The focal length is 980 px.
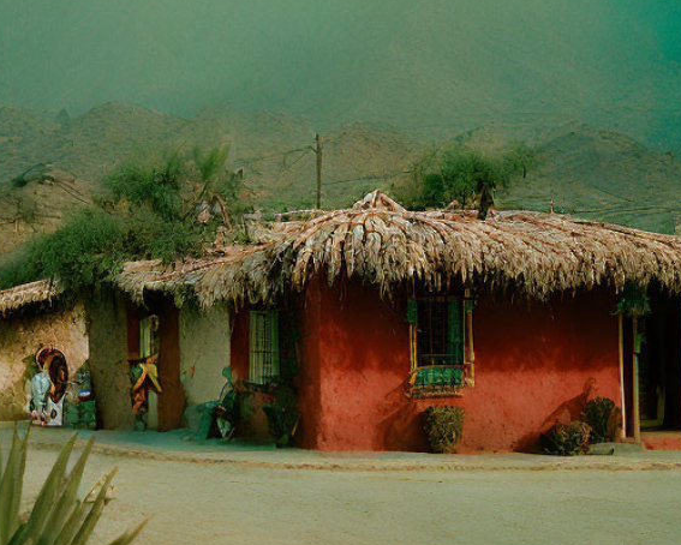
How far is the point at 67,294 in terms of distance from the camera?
19109 mm

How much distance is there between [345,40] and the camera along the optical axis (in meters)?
79.0

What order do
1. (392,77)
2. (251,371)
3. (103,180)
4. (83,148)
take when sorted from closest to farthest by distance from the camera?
(251,371) → (103,180) → (83,148) → (392,77)

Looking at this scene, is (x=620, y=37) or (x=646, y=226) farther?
(x=620, y=37)

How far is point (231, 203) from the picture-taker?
71.6ft

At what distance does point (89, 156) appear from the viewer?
178 feet

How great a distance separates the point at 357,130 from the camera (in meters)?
53.8

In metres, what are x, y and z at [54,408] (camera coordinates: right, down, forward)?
(-5.56, 2.65, 19.32)

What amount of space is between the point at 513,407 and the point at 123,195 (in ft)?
37.4

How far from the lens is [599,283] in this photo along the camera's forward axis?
13323 mm

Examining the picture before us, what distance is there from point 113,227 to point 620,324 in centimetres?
952

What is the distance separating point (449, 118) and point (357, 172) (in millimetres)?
13795

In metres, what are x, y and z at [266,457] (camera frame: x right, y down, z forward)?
(-0.91, 2.28, 12.14)

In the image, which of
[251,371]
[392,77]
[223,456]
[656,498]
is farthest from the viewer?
[392,77]

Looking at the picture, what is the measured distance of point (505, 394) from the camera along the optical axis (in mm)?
13430

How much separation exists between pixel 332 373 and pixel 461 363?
6.03 feet

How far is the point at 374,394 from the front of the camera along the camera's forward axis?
12974mm

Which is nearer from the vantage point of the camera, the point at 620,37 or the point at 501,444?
the point at 501,444

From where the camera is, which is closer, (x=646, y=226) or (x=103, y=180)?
(x=103, y=180)

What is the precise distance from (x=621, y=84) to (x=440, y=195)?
5111 centimetres

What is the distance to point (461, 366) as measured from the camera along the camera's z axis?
1328 cm

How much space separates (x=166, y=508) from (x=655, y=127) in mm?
57657

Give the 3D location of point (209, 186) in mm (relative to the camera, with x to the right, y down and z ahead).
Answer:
(-2709, -1785, 20352)
